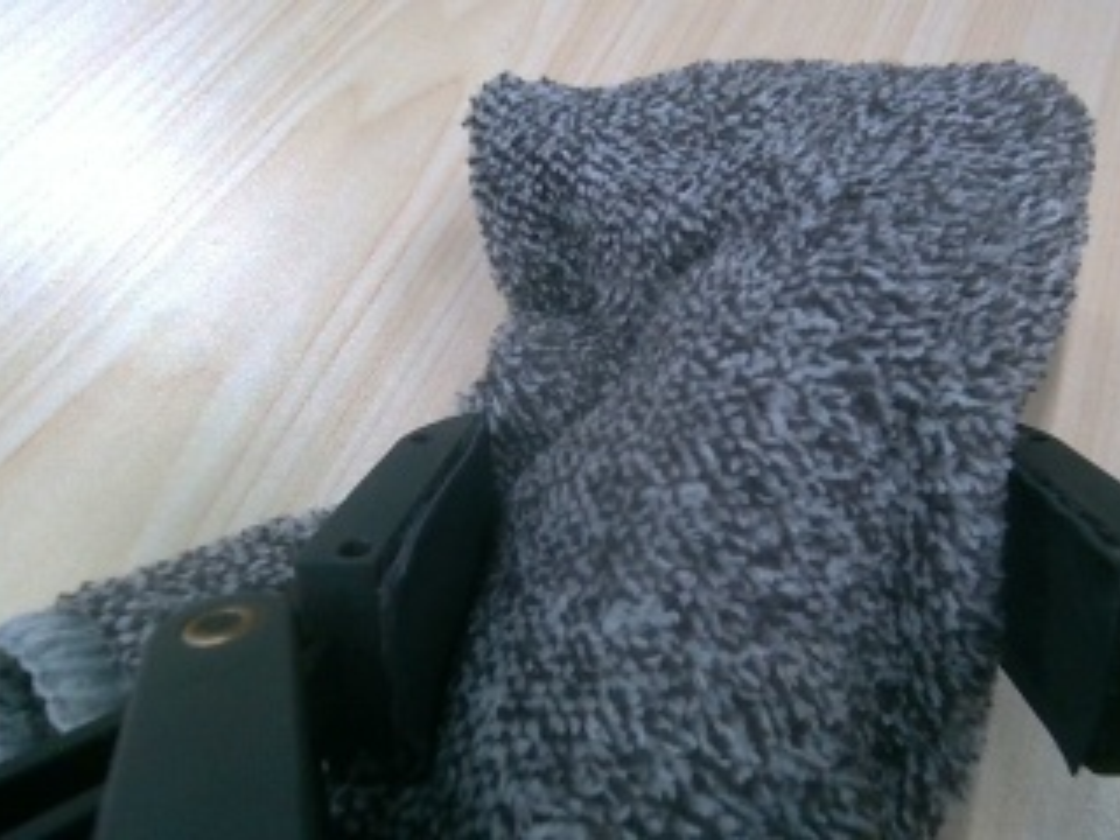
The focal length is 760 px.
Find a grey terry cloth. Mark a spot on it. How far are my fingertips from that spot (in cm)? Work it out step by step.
Where the fingertips would meet: pixel (712, 470), depth: about 11.4 cm
Grey terry cloth: pixel (785, 236), depth: about 8.3 cm
Ahead = object depth - fingertip depth = 8.3 - 11.4 = -3.1 cm
Right of the fingertips: about 0.6 cm
Down from the fingertips: about -2.8 cm
Total distance = sqrt(ahead^2 + right^2 + down^2) = sqrt((-3.1)^2 + 0.6^2 + (-2.8)^2) = 4.2 cm
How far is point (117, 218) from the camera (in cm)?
15.5
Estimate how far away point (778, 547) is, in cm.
6.9
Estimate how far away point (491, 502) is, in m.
0.092
